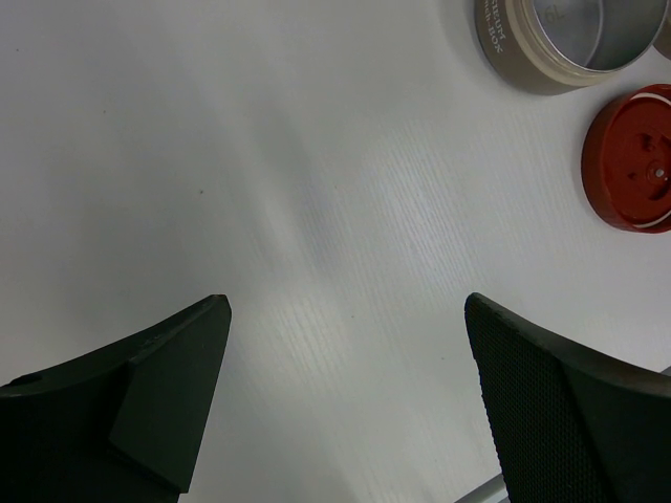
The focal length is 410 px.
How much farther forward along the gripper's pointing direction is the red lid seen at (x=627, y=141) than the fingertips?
That'd be 198 millimetres.
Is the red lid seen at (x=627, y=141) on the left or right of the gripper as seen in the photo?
I'd say right.
